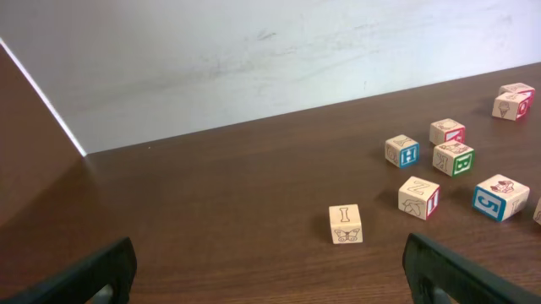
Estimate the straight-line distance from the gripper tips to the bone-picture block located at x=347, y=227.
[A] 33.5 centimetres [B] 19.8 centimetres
B
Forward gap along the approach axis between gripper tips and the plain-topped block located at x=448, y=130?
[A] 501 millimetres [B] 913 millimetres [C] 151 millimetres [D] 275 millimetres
D
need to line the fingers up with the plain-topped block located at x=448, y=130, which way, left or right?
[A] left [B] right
B
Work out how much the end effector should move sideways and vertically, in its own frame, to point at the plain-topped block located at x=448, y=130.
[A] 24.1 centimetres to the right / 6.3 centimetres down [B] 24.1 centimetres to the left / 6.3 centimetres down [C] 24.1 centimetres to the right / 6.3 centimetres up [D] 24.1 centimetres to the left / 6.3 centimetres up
A
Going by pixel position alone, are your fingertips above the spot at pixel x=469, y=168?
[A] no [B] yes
A
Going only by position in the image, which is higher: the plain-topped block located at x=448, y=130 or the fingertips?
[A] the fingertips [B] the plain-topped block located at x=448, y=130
B
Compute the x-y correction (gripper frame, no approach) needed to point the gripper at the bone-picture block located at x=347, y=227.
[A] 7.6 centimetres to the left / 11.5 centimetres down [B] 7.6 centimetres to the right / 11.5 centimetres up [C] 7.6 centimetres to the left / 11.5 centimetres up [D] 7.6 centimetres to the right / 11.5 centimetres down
D
